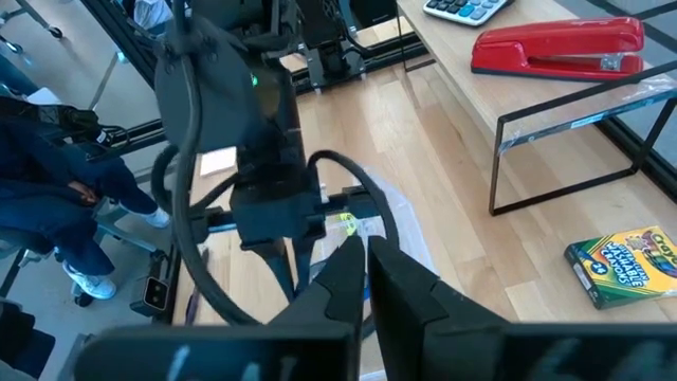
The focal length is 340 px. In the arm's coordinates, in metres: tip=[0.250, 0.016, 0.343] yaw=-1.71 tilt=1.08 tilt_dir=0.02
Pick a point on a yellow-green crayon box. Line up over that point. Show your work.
Yellow-green crayon box: at (624, 262)
Spot straight below the gripper: below the image
Gap right in the image: about 0.233 m
Gap up in the image: about 0.127 m
Image right, in the arm's axes = (cos(yaw), sin(yaw)) = (cos(-1.71), sin(-1.71)) = (-0.139, -0.990)
Image up, in the arm's axes = (-sin(yaw), cos(yaw)) = (0.990, -0.139)
Move = gap right * image right + gap up * image up = 0.233 * (-0.139, -0.990) + 0.127 * (0.990, -0.139) = (0.093, -0.248) m
Goal = tip + move = (0.250, 0.016) + (0.093, -0.248) = (0.343, -0.232) m
Distance to move = sqrt(0.093^2 + (-0.248)^2) = 0.265 m
Lined up to begin with (within 0.02 m)? 0.265 >= 0.02, so no
